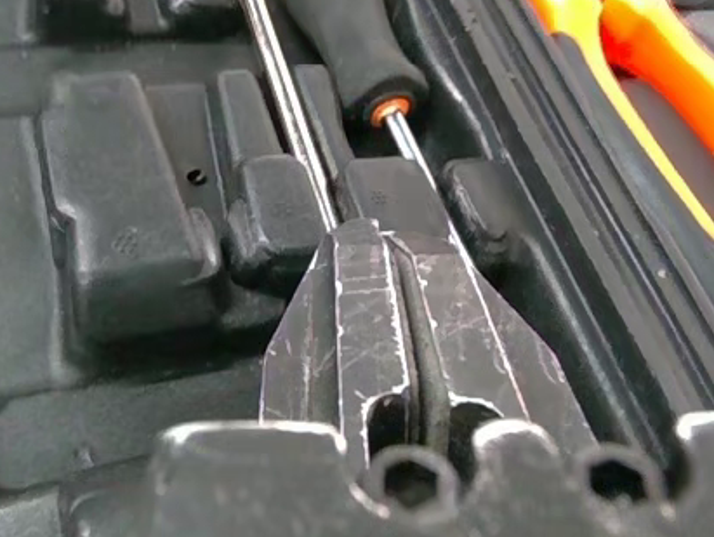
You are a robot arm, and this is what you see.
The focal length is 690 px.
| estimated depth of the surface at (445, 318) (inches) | 2.8 |
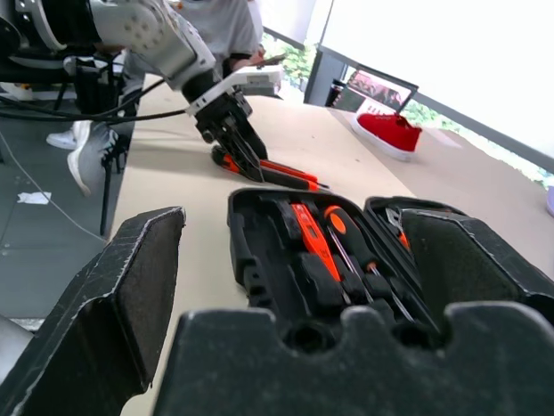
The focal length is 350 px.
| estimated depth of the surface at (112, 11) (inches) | 12.1 |
